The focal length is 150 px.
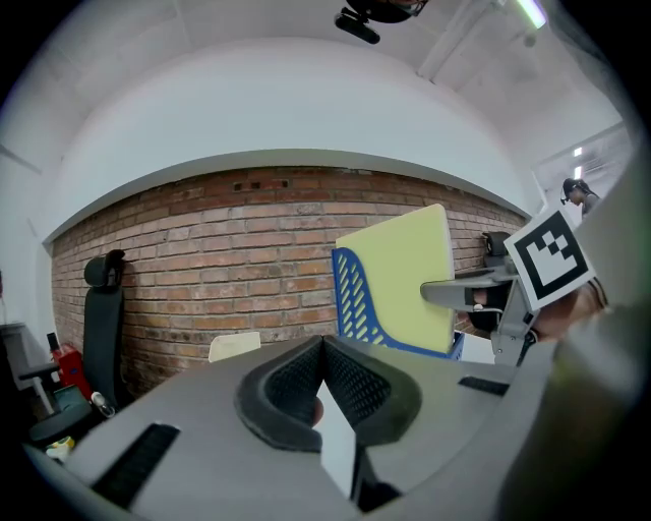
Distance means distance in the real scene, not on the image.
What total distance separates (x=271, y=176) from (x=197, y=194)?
32.2 centimetres

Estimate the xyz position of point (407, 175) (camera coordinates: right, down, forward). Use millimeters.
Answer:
(406, -417, 635)

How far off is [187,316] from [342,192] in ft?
2.632

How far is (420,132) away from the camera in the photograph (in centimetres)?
58.1

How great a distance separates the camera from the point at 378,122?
52.6cm

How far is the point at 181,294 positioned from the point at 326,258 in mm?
587

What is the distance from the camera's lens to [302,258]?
561 mm

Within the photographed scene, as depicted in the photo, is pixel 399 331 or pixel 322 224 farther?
pixel 322 224

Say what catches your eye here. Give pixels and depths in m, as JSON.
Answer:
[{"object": "folder", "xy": [402, 280], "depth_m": 0.224}, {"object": "holder", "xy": [356, 301], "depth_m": 0.306}]

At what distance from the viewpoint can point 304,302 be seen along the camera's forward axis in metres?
0.548

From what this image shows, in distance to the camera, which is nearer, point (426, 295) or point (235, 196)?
point (426, 295)

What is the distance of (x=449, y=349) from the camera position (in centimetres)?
15.8

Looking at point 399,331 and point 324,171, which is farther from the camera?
point 324,171

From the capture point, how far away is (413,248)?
20.8cm

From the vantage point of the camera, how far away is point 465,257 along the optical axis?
0.731 m

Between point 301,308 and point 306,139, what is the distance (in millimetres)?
605

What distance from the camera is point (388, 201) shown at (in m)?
0.652

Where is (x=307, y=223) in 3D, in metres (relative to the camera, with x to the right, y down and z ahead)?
(-0.061, -0.146, 0.577)
